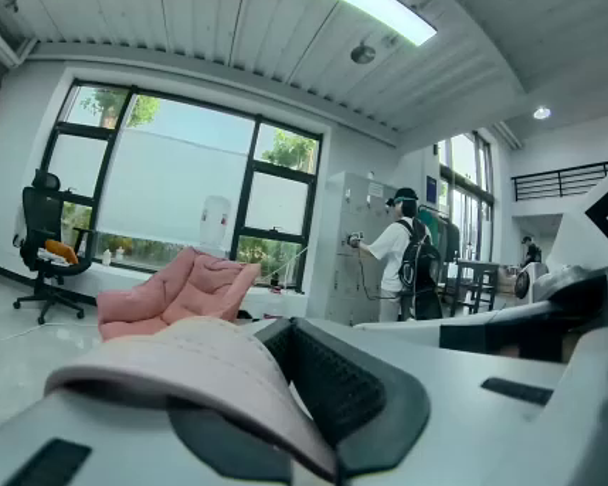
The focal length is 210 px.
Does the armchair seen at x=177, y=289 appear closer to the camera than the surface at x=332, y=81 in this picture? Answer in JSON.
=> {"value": true}
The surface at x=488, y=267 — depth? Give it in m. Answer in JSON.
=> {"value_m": 2.47}
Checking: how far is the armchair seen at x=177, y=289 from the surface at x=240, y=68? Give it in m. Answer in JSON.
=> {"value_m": 2.52}
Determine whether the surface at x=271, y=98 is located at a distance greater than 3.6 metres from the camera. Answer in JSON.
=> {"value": false}
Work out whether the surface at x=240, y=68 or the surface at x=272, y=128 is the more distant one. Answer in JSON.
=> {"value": "surface at x=272, y=128"}
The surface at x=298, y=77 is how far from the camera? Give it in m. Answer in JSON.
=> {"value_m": 2.14}
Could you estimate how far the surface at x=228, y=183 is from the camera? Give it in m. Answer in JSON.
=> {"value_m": 2.56}
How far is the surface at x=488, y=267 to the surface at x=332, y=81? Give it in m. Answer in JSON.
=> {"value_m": 3.16}
